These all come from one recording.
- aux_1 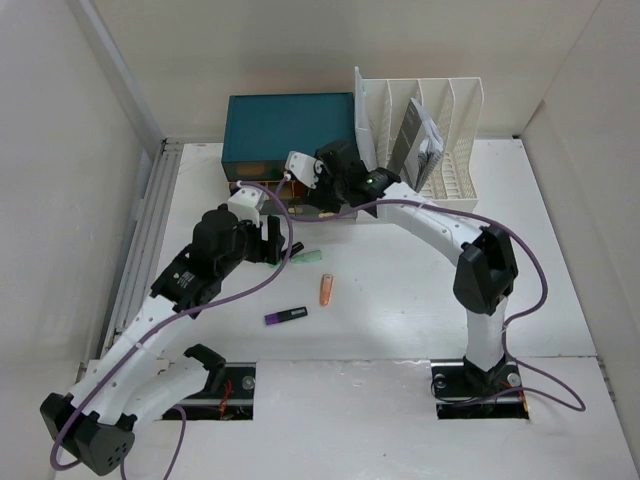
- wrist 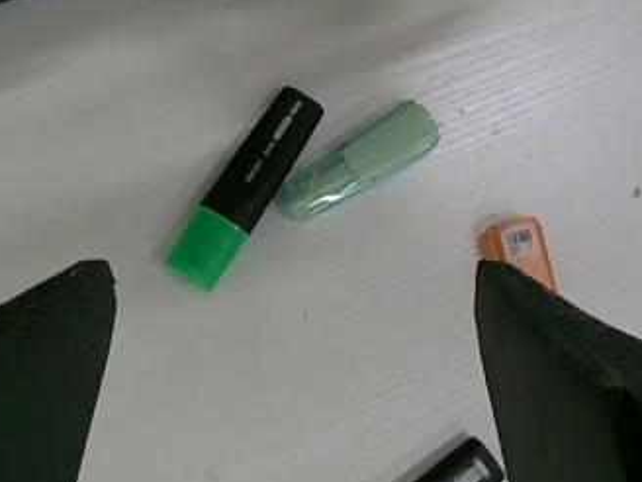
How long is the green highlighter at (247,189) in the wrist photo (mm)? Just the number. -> 103
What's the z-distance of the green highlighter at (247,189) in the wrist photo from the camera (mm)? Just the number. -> 352
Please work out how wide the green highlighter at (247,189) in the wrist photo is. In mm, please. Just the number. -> 26
